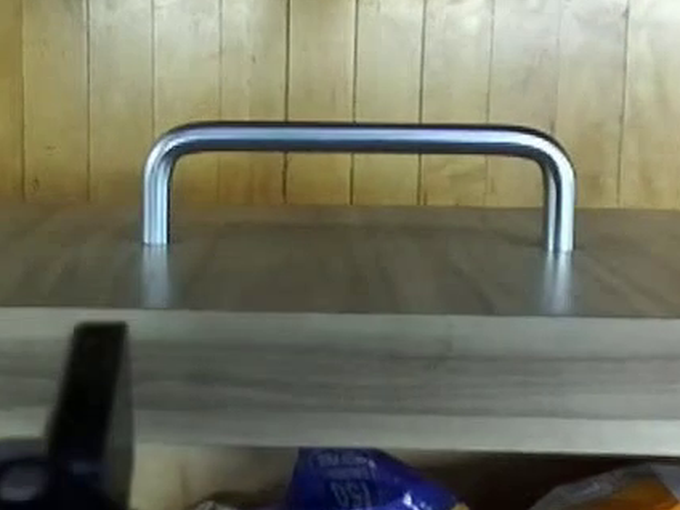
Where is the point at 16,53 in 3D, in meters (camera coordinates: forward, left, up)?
(0.948, 0.267, 0.166)

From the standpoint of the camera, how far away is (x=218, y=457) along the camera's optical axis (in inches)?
13.38

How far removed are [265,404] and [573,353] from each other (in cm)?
6.3

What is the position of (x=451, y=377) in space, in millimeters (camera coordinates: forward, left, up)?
(242, -22, -25)

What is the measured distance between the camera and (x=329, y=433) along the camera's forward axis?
0.799 ft

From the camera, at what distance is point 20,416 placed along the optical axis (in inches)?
9.28

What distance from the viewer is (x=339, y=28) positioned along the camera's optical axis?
0.961 m

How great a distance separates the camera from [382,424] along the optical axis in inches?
9.59

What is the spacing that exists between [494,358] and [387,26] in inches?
29.60

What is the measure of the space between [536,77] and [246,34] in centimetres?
23.9

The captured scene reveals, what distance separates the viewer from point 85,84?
957 mm

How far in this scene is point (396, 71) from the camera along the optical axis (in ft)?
3.186

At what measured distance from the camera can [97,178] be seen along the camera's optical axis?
97.0 cm

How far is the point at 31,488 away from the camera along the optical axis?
113mm

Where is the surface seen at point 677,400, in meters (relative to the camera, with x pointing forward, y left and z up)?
(0.244, -0.067, -0.029)
